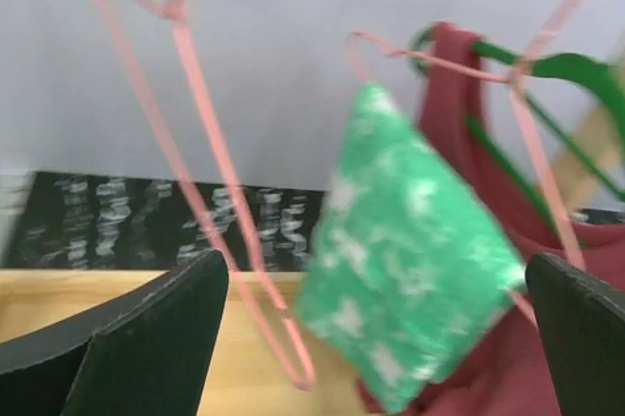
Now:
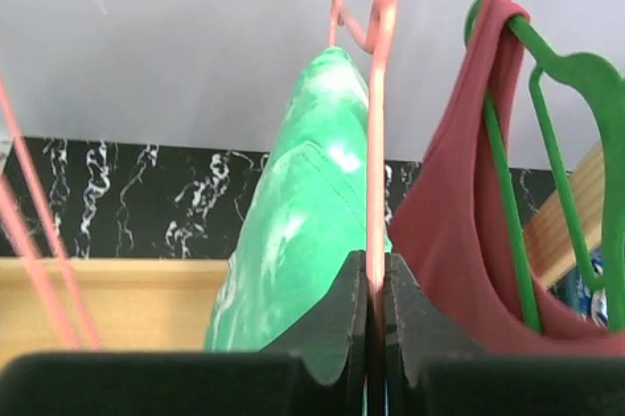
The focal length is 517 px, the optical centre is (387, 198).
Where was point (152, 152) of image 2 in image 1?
[163, 185]
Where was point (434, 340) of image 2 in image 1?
on the gripper
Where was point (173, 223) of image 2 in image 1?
[191, 246]
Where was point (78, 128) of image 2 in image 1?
[96, 163]
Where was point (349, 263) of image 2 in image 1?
moved
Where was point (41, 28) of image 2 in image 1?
[87, 66]
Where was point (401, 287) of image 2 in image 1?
on the gripper
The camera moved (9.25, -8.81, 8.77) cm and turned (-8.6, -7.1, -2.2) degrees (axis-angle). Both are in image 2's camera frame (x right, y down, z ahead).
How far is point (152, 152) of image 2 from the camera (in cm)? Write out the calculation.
Same point in image 1: (163, 185)
Lens distortion: small
Corrected for the turn = (163, 185) rotated by (8.6, 7.1, 2.2) degrees = (235, 102)
Parallax in x = 235 − 152 = 83 px
Pixels from centre = 235 − 387 = -152 px
Depth = (focal length × move right − pixels from centre × move ahead) ÷ parallax = (517 × 9.25 − (-152) × 8.77) ÷ 83 = (4782.25 − (-1333.04)) ÷ 83 = 6115.29 ÷ 83 = 73.7 cm
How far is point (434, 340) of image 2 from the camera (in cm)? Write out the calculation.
Same point in image 1: it moves with the camera, so can't triangulate
Estimated depth ≈ 8.4 cm
